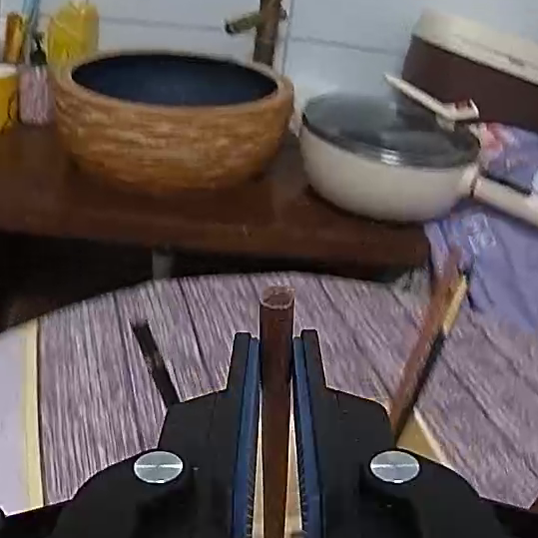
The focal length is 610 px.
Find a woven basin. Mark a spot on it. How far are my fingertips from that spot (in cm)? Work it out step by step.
Where the fingertips would meet: at (277, 351), depth ~ 13.1 cm
Woven basin: at (176, 120), depth ~ 79.9 cm
Forward = object depth - fingertip depth = 79.9 - 13.1 = 66.8 cm
Right of the fingertips ~ -13.5 cm
Down from the fingertips ~ -12.9 cm
Total distance = sqrt(forward**2 + right**2 + down**2) = sqrt(66.8**2 + (-13.5)**2 + (-12.9)**2) = 69.4 cm
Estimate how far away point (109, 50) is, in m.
1.054
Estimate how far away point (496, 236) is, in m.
0.871
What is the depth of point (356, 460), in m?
0.080
